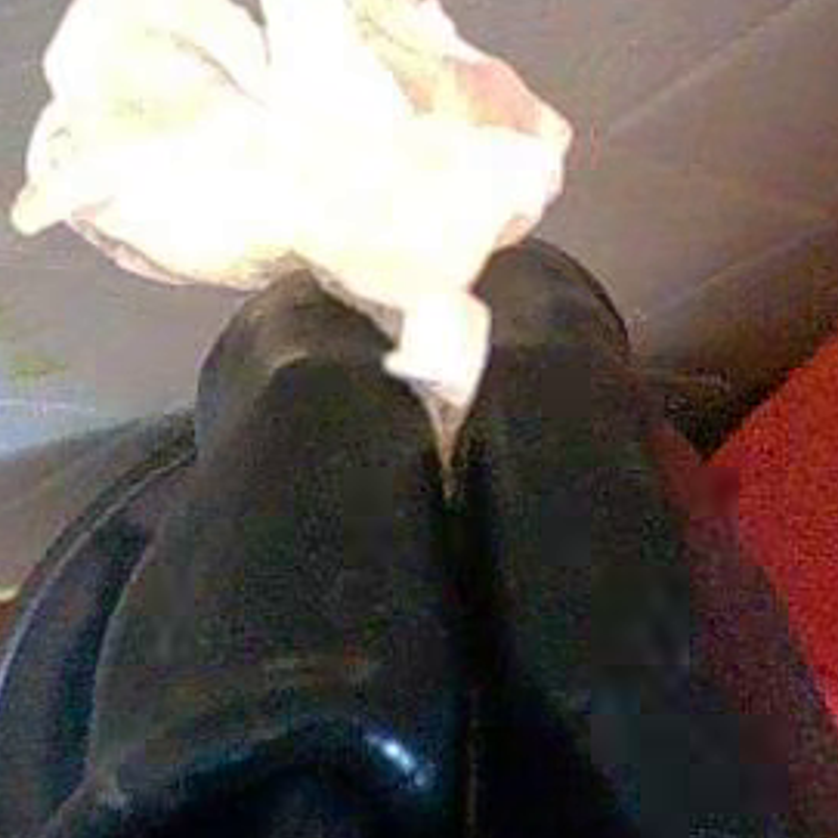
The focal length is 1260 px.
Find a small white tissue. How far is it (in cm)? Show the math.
Location: (347, 140)
Endpoints: (59, 29), (517, 239)
Apparent size = √((517 − 59)² + (239 − 29)²) = 504 px
Actual size ≈ 3.4 cm
Depth = focal length × actual size / apparent size = 1260 × 3.4 / 504 = 8.5 cm
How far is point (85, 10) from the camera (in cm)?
8.6
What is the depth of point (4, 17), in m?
0.23
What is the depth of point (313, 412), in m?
0.07
